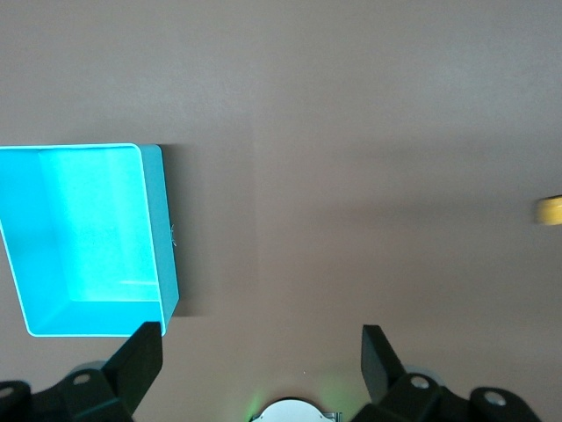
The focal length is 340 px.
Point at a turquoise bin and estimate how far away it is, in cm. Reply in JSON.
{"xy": [84, 220], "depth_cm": 63.0}
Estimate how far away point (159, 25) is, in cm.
53.2
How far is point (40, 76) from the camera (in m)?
0.56
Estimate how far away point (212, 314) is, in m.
0.67
